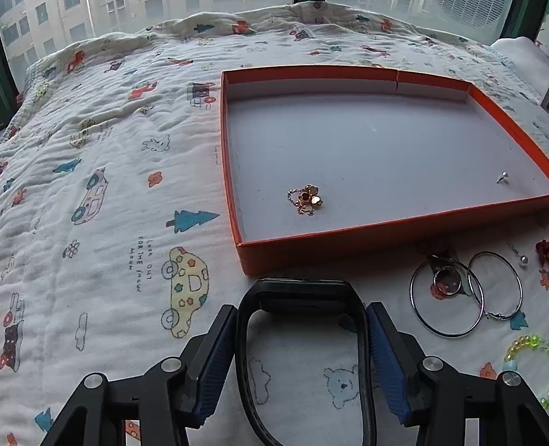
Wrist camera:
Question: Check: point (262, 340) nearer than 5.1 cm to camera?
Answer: no

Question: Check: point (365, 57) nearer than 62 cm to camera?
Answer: yes

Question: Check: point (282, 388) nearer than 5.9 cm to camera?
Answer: no

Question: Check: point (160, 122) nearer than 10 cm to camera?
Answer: no

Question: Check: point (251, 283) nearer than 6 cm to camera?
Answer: no

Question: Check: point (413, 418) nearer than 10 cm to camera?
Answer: yes

